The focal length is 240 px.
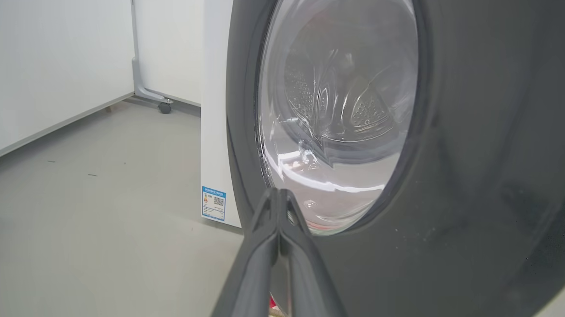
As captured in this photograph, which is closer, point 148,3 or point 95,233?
point 95,233

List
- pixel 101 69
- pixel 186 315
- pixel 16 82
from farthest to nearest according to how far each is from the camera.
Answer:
pixel 101 69, pixel 16 82, pixel 186 315

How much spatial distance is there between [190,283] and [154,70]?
911 millimetres

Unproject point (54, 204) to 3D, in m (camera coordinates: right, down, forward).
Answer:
(-0.490, 0.098, 0.492)

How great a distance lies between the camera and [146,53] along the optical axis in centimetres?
99.2

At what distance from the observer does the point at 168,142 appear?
2.707 feet

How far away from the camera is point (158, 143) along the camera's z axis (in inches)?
31.69

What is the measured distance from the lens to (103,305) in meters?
0.379

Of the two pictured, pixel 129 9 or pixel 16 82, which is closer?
pixel 16 82

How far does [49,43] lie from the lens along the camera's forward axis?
68.9cm

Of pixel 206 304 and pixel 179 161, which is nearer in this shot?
pixel 206 304

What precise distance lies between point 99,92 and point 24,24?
0.293 meters

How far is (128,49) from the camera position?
963 millimetres

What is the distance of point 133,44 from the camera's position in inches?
38.58

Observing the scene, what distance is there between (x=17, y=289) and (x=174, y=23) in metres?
0.920

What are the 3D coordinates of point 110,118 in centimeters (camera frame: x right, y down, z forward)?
(-62.8, -14.6, 87.0)

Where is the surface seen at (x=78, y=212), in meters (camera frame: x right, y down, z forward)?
(-0.442, 0.116, 0.499)

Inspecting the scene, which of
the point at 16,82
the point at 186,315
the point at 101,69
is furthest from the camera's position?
the point at 101,69

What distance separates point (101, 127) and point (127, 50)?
0.366 meters

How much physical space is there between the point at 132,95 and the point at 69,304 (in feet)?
3.000

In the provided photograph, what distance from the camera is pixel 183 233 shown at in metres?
0.549

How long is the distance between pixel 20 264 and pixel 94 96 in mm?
694

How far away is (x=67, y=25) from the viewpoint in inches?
28.56
